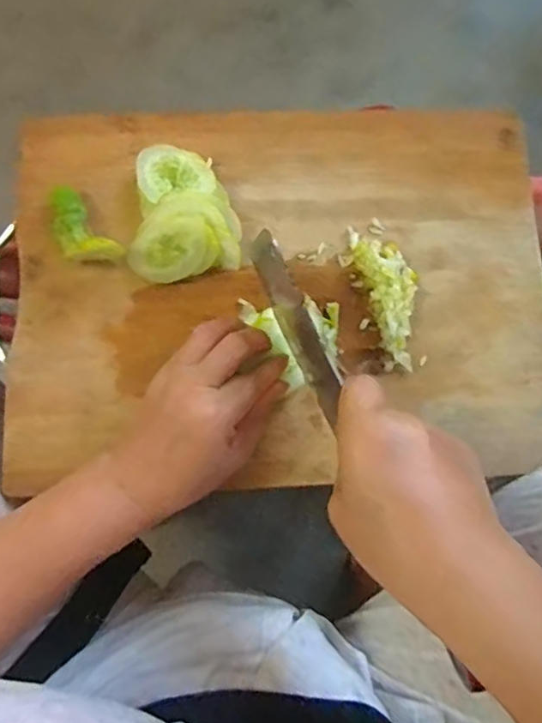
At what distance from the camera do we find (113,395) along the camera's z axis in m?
0.404

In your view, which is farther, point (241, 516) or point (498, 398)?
point (241, 516)

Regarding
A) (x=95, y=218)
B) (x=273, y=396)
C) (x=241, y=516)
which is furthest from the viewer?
(x=241, y=516)

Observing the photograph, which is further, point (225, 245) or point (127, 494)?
point (225, 245)

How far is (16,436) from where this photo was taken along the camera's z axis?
0.394 meters

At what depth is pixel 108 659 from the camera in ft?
1.263

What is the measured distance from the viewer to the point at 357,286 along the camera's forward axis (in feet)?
1.368

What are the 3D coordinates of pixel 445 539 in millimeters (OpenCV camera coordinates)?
(75, 76, 248)

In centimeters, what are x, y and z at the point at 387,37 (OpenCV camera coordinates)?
(18.3, -51.0, 84.2)

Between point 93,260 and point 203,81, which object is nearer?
point 93,260

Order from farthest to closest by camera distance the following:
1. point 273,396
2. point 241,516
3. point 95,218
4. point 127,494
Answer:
point 241,516
point 95,218
point 273,396
point 127,494

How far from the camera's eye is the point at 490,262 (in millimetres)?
426

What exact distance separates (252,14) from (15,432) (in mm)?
798

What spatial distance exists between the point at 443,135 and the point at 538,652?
363mm

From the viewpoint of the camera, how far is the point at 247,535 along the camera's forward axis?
737mm

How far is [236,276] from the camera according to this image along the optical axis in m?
0.418

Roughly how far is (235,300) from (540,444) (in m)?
0.242

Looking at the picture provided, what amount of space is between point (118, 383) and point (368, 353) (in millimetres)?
182

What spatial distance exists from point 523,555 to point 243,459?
0.172 metres

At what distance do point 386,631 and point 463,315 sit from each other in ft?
0.803

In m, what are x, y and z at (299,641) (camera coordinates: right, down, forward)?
(0.020, 0.190, 0.400)

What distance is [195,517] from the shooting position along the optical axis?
74.3 centimetres

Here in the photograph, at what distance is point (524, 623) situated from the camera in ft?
0.789
